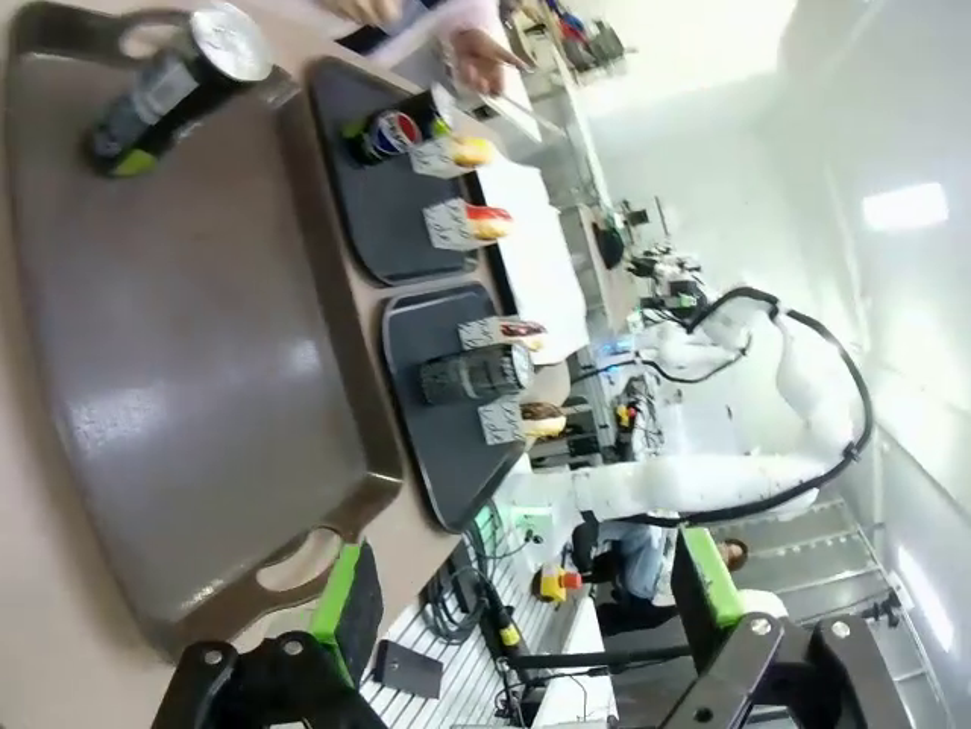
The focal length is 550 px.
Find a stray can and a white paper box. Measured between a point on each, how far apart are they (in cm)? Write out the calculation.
Stray can: at (217, 53), depth: about 21.2 cm
White paper box: at (501, 418), depth: about 71.2 cm
Gap across the image: about 26.0 cm
Depth gap = 71.2 - 21.2 = 50.0 cm
Total distance = sqrt(gap across the image^2 + depth gap^2) = sqrt(26.0^2 + 50.0^2) = 56.4 cm
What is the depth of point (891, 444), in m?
3.670
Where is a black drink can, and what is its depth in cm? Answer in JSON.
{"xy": [416, 120], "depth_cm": 52.0}
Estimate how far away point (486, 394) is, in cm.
56.1
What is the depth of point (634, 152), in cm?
430.2
